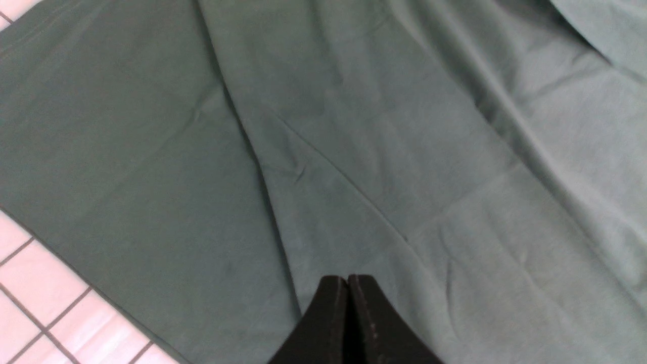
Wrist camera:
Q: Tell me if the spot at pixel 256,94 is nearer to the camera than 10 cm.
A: No
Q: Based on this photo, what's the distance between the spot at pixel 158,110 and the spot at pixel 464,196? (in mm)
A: Looks like 210 mm.
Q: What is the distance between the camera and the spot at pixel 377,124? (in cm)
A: It's roughly 32 cm from the lens.
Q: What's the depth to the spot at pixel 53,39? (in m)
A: It's 0.32 m away.
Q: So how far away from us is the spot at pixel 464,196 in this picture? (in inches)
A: Estimated at 12 in.
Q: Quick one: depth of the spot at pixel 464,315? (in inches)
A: 11 in or so.
